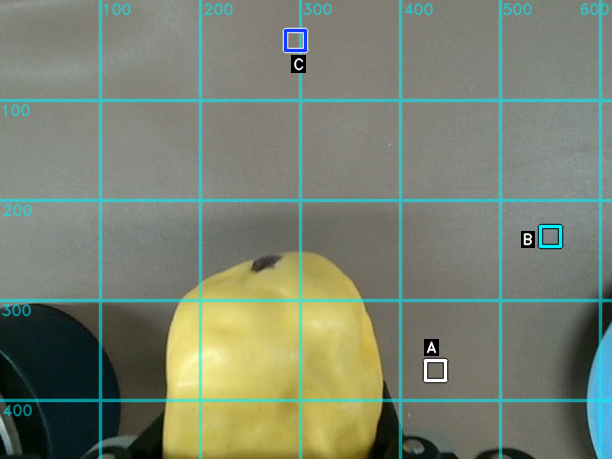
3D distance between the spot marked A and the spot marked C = 251 mm
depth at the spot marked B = 307 mm
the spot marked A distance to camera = 329 mm
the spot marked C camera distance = 341 mm
